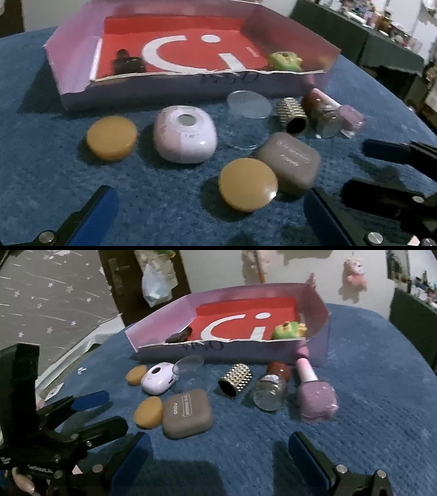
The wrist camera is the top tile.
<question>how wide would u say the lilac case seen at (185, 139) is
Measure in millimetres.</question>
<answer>46 millimeters</answer>
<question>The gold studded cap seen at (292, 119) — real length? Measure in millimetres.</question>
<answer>37 millimeters</answer>
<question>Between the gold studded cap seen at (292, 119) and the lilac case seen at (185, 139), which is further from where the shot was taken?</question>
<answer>The gold studded cap</answer>
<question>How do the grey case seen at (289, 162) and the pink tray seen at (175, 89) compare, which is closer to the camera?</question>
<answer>The grey case</answer>
